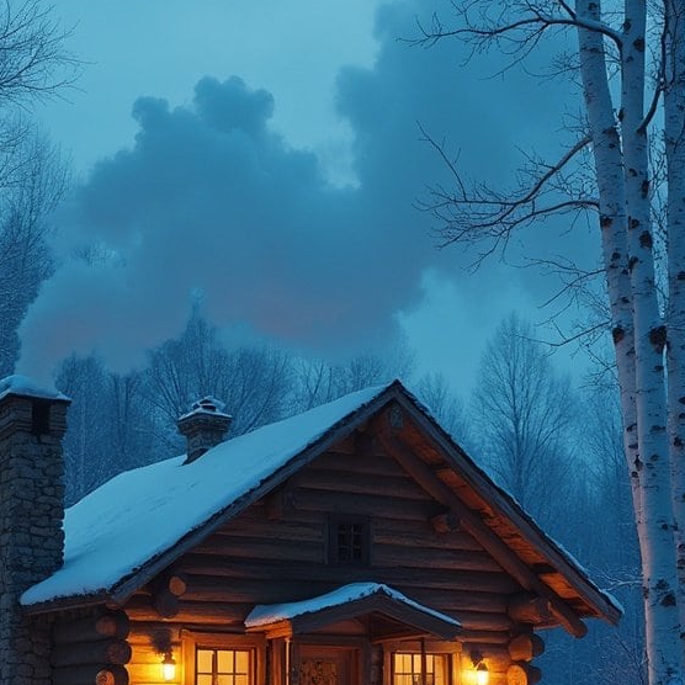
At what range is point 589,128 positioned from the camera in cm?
1177

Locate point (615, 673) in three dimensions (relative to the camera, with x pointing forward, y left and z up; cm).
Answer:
(2046, -464, -562)

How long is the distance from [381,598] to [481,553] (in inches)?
127

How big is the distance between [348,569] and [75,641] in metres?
3.86

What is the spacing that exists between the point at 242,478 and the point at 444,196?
5353mm

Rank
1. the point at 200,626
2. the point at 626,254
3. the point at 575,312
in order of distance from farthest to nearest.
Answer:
the point at 575,312 → the point at 200,626 → the point at 626,254

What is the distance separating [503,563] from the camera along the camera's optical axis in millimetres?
17944

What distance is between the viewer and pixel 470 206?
12.3 metres

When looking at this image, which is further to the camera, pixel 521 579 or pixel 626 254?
pixel 521 579

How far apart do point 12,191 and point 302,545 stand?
20.0m

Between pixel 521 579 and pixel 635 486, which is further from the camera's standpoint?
pixel 521 579

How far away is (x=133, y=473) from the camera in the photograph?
76.6 feet

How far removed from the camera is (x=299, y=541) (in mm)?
16598

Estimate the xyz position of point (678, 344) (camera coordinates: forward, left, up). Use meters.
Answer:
(11.68, -3.17, -0.03)

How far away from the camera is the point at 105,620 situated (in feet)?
47.6

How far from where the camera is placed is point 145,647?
15166 mm

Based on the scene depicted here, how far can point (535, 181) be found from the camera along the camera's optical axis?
1243 centimetres

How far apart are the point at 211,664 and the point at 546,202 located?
749 cm

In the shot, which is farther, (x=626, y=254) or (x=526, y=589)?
(x=526, y=589)

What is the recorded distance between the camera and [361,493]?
56.2 ft

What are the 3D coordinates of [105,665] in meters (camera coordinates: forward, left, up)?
(14.66, 2.93, -3.99)

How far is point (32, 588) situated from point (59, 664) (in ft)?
3.63

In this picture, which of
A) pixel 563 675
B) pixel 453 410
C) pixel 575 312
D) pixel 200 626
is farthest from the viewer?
pixel 575 312
